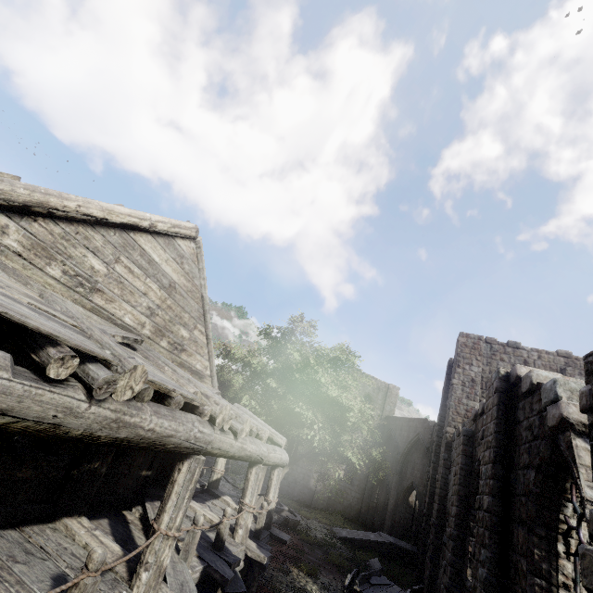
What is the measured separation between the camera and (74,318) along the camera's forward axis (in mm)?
3936

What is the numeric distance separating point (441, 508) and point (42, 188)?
18.6m

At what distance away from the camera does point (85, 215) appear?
488 centimetres

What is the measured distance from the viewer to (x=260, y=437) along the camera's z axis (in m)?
8.55

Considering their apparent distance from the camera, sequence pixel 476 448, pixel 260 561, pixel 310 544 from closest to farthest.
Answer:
pixel 260 561 → pixel 476 448 → pixel 310 544

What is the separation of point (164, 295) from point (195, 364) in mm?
2567

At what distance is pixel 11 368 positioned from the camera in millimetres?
2416

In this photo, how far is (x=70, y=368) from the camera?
9.30ft

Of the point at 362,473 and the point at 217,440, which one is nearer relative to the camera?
the point at 217,440

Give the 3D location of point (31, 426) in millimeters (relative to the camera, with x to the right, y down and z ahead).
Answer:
(-2248, 1106, 2520)

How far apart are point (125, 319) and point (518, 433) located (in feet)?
28.9

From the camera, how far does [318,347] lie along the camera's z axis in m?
16.1

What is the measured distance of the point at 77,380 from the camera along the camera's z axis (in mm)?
3039

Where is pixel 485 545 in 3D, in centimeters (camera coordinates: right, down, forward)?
(397, 521, 621)

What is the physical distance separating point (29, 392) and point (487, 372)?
19821 mm

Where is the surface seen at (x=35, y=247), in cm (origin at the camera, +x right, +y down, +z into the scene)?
(-392, -73, 446)

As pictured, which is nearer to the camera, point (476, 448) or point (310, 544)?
point (476, 448)

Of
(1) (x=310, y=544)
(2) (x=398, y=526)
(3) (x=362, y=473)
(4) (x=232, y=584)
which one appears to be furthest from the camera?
(3) (x=362, y=473)

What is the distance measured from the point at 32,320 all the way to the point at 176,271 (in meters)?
4.57

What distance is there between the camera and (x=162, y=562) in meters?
4.29

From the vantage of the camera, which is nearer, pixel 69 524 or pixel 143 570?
pixel 143 570

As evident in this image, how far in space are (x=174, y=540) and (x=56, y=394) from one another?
11.0ft

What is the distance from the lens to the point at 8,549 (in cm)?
389
